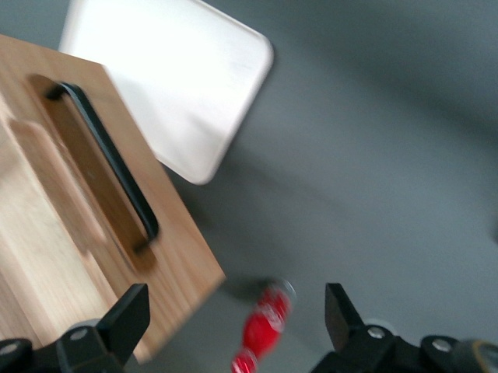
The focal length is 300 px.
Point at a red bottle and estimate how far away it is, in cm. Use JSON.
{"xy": [265, 322], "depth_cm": 41.8}
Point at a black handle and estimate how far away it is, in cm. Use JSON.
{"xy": [75, 92], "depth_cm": 26.1}
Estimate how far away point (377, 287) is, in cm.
47.4
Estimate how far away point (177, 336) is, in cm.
63.6
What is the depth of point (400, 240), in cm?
44.8
